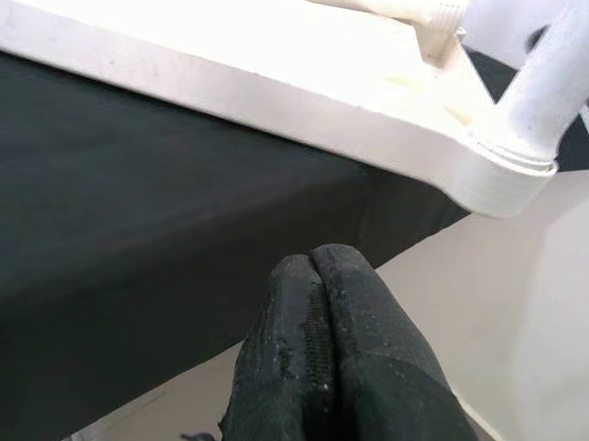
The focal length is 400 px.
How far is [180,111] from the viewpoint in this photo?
0.286 m

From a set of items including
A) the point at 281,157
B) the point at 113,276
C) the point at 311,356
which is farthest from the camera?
the point at 281,157

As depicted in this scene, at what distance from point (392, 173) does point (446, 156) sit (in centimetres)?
4.1

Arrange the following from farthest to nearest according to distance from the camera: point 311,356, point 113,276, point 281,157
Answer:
point 281,157 > point 113,276 > point 311,356

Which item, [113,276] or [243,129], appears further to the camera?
[243,129]

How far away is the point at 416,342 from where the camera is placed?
0.063m

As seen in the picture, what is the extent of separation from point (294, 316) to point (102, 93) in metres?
0.280

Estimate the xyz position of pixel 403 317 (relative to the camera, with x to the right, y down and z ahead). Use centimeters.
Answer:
(1.8, 1.6, 6.8)

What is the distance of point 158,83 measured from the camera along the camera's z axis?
0.926 feet

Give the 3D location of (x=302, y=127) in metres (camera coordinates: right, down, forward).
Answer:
(0.005, -0.064, 0.276)

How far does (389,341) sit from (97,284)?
0.558 ft

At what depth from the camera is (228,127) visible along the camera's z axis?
0.280m

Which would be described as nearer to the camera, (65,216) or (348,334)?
(348,334)

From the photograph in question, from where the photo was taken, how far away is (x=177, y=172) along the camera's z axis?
0.783 ft

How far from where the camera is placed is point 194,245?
0.218 m

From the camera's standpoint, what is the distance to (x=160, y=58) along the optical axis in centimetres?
27.4

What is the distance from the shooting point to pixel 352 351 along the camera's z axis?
0.198 ft

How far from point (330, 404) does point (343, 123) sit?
24.0cm

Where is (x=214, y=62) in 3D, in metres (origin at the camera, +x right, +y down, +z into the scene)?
(-0.054, -0.106, 0.269)

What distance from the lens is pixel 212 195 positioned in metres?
0.232

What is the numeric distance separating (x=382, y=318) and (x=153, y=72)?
270 mm

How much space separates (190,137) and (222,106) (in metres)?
0.032

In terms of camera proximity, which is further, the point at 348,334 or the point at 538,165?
the point at 538,165
